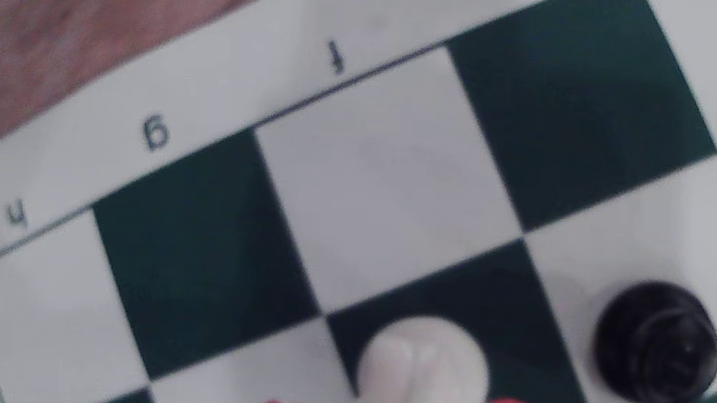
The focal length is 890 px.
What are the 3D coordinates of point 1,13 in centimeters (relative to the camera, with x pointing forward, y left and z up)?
(17.9, 8.1, 4.4)

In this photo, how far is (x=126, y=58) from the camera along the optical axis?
0.555 ft

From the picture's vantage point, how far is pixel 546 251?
0.477 ft

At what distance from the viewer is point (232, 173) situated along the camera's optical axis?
0.526ft

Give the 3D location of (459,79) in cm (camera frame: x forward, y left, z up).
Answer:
(15.2, -1.7, 2.1)

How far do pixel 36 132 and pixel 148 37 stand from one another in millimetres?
31

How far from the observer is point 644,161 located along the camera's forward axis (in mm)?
143

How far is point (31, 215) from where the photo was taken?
17.0cm

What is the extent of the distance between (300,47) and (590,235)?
6.2 centimetres

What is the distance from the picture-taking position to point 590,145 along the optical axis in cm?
14.6

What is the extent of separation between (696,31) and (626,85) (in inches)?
0.66

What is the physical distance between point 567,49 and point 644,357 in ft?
0.191

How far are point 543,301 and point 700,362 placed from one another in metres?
0.035

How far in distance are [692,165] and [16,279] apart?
0.437 ft

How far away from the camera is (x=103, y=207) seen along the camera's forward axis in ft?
0.545

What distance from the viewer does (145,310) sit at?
162 mm

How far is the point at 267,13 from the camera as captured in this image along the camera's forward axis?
0.530ft

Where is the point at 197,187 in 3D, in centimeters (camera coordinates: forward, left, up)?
(16.2, 3.0, 0.3)
